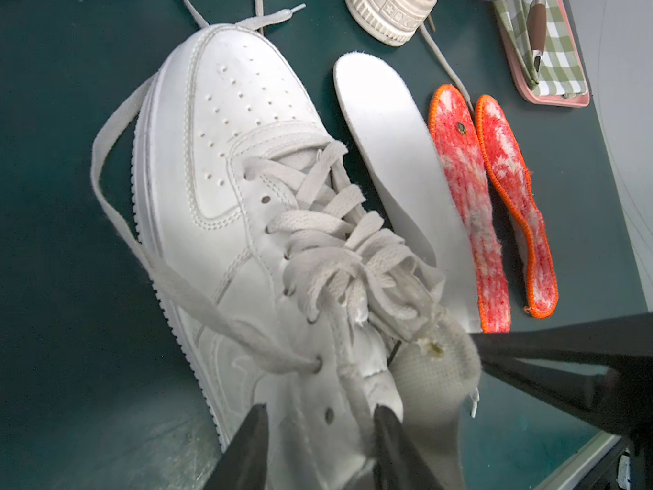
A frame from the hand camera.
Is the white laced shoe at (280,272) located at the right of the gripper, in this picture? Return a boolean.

false

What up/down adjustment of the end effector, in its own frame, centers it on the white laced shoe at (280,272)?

You'd move 2.1 centimetres up.

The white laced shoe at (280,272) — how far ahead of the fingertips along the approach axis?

4.8 centimetres along the approach axis.

